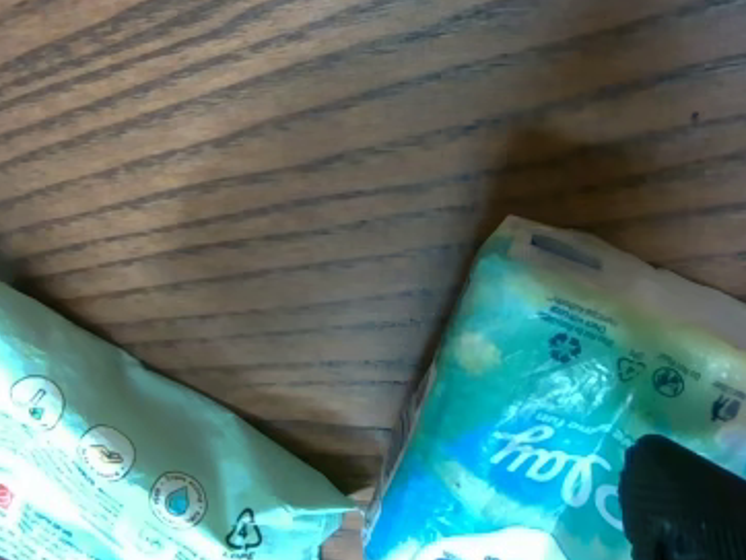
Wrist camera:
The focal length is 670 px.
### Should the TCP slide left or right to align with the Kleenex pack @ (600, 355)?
The answer is right.

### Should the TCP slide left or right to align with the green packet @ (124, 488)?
The answer is left.

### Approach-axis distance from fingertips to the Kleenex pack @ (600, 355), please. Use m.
It's 0.013m.

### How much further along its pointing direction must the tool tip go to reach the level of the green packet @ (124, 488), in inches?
1.4in along the approach axis.

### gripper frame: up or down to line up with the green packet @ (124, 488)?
The gripper should go down.

